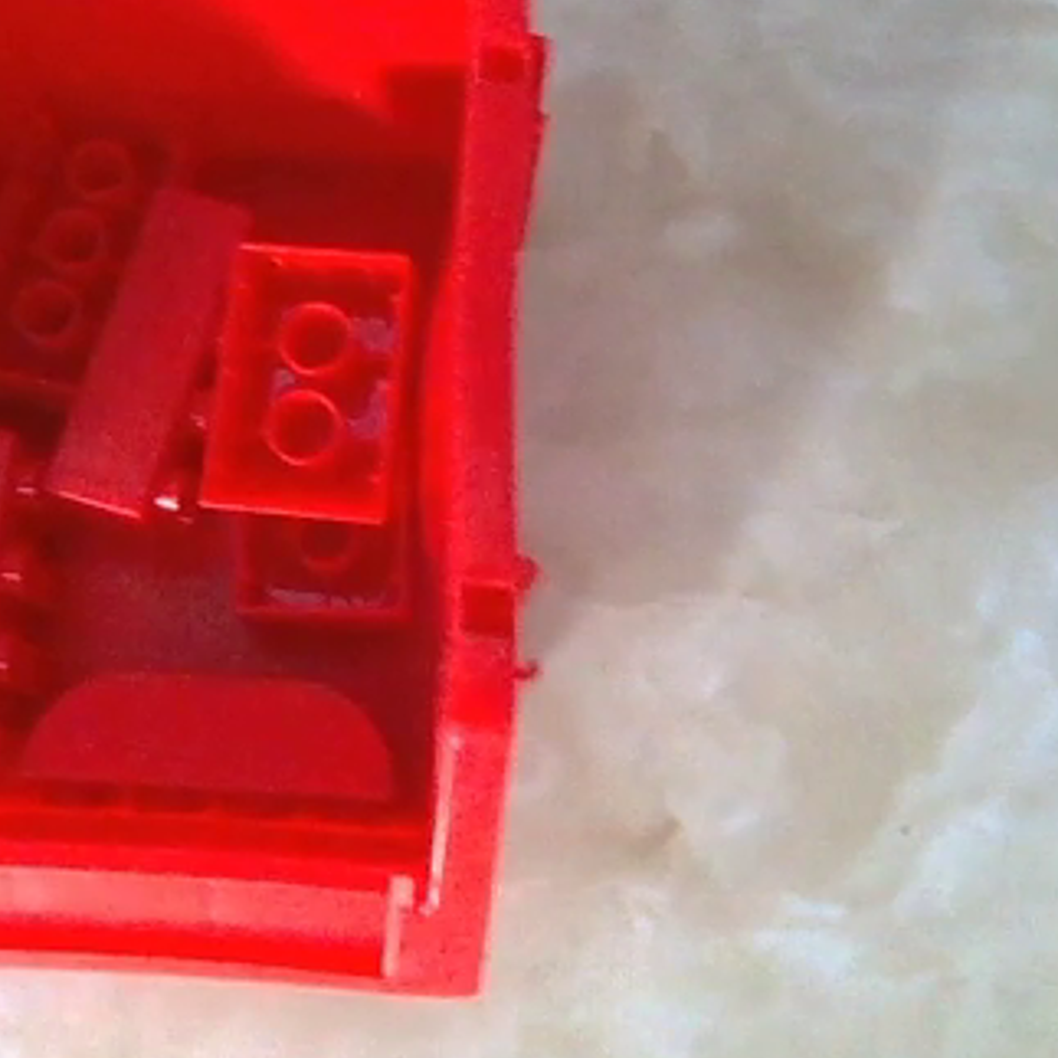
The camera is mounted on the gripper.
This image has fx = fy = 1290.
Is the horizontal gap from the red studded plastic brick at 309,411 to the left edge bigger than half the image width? No
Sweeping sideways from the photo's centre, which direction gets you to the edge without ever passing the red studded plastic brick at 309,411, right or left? Right
